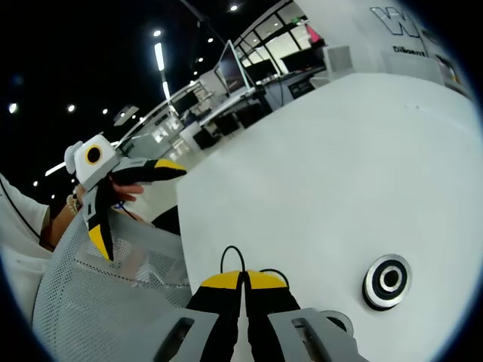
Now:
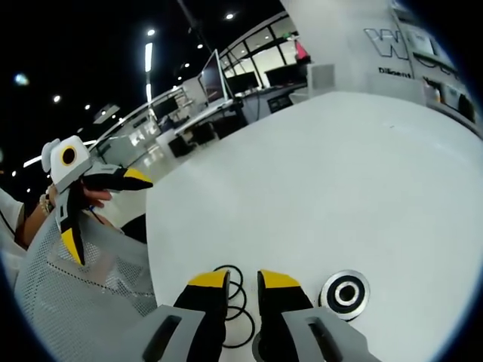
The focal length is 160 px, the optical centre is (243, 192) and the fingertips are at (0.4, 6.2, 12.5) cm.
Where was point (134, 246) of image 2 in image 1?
[167, 238]
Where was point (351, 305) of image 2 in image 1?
[394, 291]
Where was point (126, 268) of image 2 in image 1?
[157, 261]
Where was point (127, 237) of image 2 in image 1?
[159, 230]
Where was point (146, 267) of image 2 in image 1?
[180, 258]
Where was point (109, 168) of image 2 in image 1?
[138, 161]
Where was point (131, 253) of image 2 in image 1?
[164, 245]
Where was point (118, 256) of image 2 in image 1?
[150, 250]
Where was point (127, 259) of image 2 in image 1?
[159, 251]
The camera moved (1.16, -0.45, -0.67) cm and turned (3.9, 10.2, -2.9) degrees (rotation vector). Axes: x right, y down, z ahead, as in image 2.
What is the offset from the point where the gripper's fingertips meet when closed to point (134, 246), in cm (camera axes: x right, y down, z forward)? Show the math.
Same point in image 1: (167, 238)
Lens distortion: too large to triangulate
Depth ≈ 23.3 cm
Right of the camera ≈ -20.1 cm
Down from the camera ≈ 10.0 cm
From the fingertips = (right, down, depth) - fingertips = (-20.1, 10.0, 23.3) - (0.4, 6.2, 12.5) = (-20.5, 3.8, 10.8) cm
Is that point where the fingertips would close? no
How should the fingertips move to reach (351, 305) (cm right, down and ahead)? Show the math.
Same point in image 1: (394, 291)
Lens distortion: too large to triangulate
Depth ≈ 7.2 cm
Right of the camera ≈ 7.7 cm
Down from the camera ≈ 8.1 cm
From the fingertips = (right, down, depth) - fingertips = (7.7, 8.1, 7.2) - (0.4, 6.2, 12.5) = (7.3, 1.9, -5.3) cm
Is that point where the fingertips would close? no
